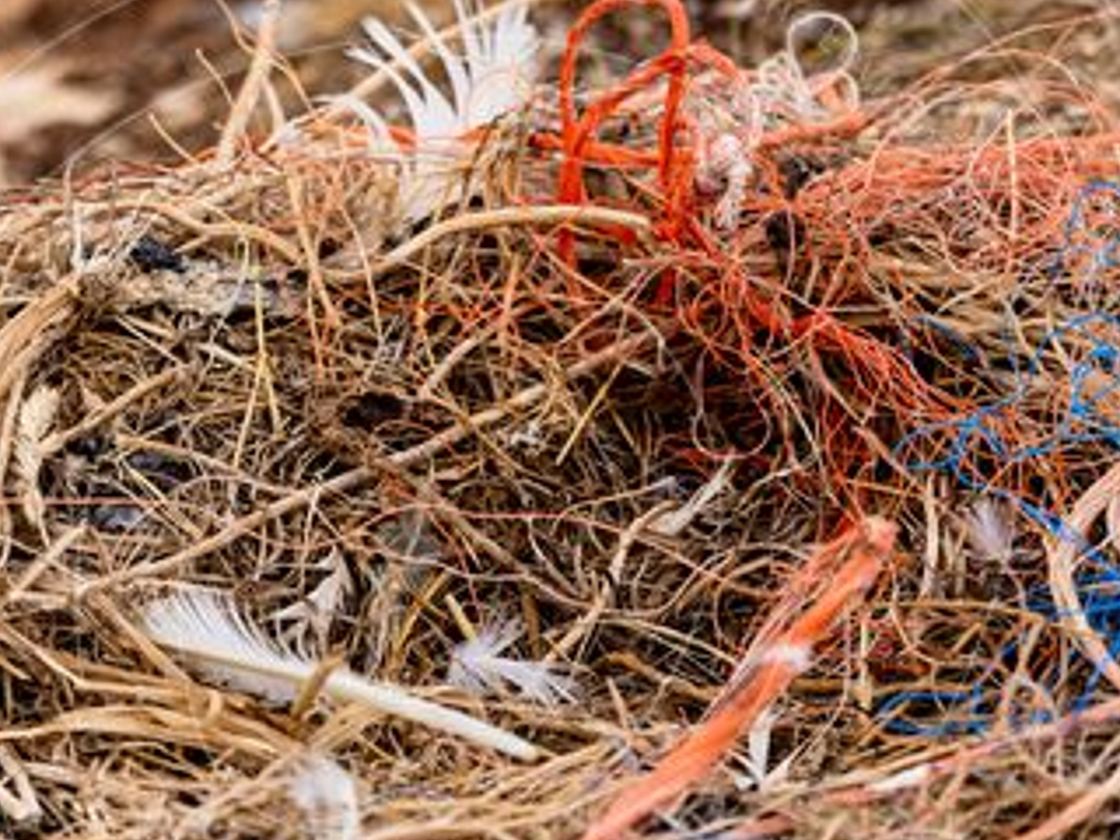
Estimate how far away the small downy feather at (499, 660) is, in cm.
243.2
